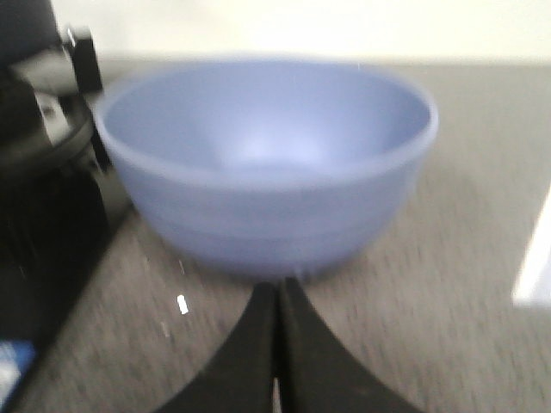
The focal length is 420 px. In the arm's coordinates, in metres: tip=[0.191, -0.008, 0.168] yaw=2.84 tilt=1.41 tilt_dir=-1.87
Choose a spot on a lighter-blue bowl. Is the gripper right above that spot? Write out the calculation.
Lighter-blue bowl: at (269, 167)
Going straight down, the gripper lands: below the picture
Gap right in the picture ≈ -0.005 m
Gap up in the picture ≈ 0.164 m
Picture right, in the arm's axes = (cos(yaw), sin(yaw)) = (cos(2.84), sin(2.84)) = (-0.955, 0.297)
Picture up, in the arm's axes = (-sin(yaw), cos(yaw)) = (-0.297, -0.955)
Move = gap right × picture right + gap up × picture up = -0.005 × (-0.955, 0.297) + 0.164 × (-0.297, -0.955) = (-0.044, -0.158) m
Target = tip + move = (0.191, -0.008) + (-0.044, -0.158) = (0.147, -0.166) m
Distance to move = √((-0.044)² + (-0.158)²) = 0.164 m
Lined up (within 0.02 m)? 0.164 ≥ 0.02, so no
